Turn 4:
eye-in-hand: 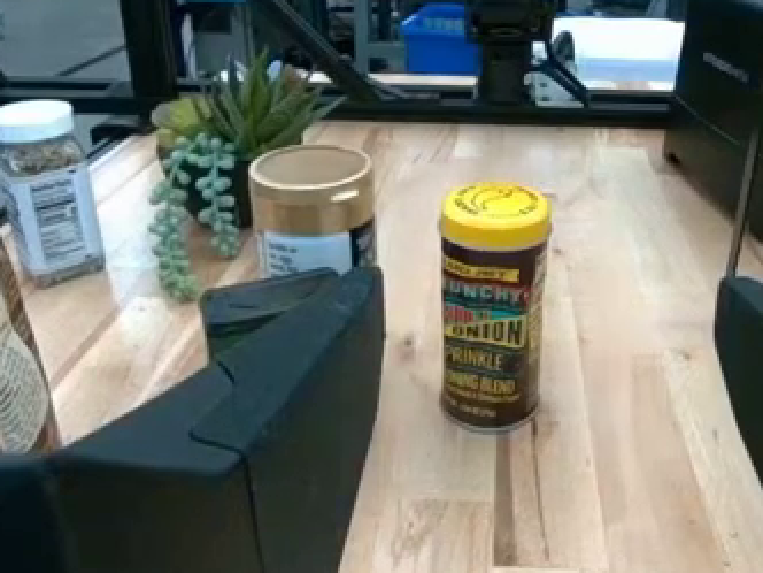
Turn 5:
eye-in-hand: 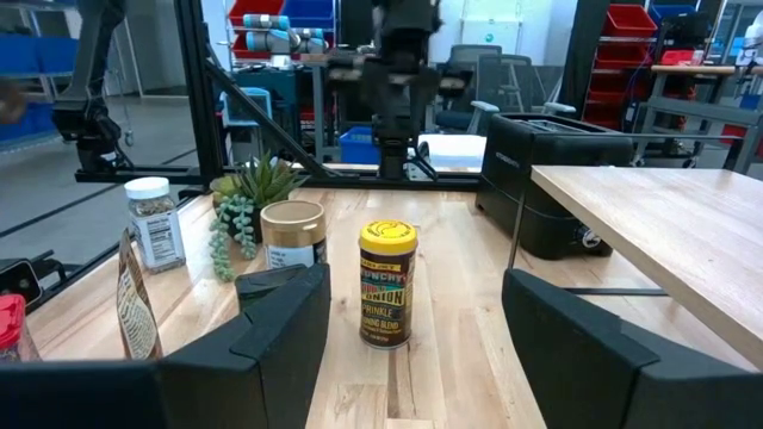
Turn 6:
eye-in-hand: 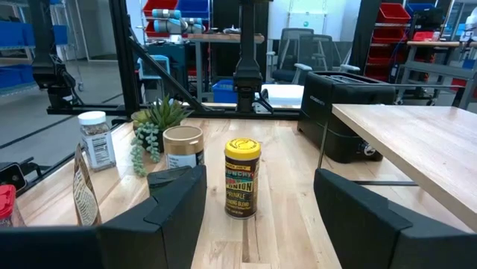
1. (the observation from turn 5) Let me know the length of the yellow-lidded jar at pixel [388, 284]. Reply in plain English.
The longest side of the yellow-lidded jar at pixel [388, 284] is approximately 115 mm.
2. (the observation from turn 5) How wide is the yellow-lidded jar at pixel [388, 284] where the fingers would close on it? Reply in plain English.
Width-wise, the yellow-lidded jar at pixel [388, 284] comes in at 44 mm.
